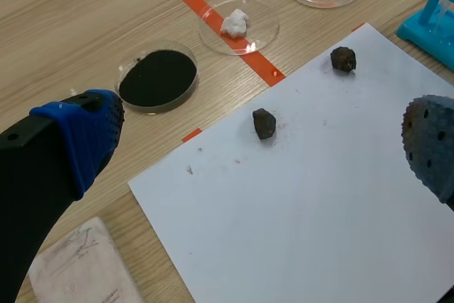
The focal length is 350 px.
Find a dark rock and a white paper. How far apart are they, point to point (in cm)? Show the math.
Dark rock: at (265, 122), depth ~ 30.8 cm
White paper: at (310, 196), depth ~ 28.5 cm
Difference in the image plane ~ 6.9 cm
Depth difference = 30.8 - 28.5 = 2.3 cm
Total distance = sqrt(difference in the image plane**2 + depth difference**2) = sqrt(6.9**2 + 2.3**2) = 7.3 cm
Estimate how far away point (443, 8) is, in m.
0.334
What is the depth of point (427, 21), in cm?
35.8
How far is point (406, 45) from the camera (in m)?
0.362
